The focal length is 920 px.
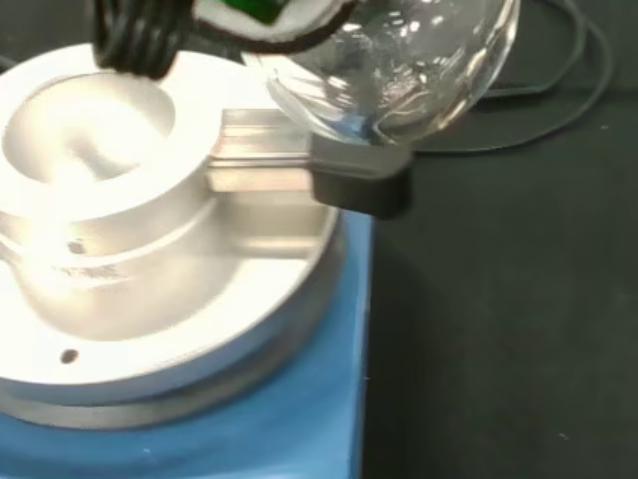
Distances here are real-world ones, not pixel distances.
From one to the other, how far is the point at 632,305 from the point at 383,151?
15.9 cm

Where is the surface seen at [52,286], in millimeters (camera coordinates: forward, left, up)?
(269, 77, -14)

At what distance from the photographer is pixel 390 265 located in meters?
0.386

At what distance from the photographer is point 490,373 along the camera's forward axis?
13.68 inches

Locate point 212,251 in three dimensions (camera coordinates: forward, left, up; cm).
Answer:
(27.4, 3.1, -0.4)

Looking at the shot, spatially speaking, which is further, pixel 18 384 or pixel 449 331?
pixel 449 331

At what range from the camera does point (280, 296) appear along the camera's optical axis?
0.862ft

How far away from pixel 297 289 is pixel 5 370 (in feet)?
0.269

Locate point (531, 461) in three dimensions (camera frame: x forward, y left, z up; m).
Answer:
(0.324, -0.075, -0.079)

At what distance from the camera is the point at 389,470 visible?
324mm

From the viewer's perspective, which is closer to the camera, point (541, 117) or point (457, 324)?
point (457, 324)

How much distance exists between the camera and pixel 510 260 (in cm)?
38.4

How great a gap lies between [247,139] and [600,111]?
230 millimetres

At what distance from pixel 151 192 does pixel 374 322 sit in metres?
0.137

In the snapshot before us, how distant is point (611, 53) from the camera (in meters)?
0.463

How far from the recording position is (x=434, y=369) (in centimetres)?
35.0

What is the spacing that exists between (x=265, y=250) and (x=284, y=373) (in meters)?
0.040

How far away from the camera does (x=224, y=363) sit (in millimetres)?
260

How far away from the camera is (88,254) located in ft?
0.860

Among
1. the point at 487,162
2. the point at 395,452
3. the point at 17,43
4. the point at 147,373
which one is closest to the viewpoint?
the point at 147,373

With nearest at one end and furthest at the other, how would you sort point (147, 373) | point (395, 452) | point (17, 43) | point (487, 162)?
1. point (147, 373)
2. point (395, 452)
3. point (487, 162)
4. point (17, 43)

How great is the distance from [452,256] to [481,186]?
0.142 feet
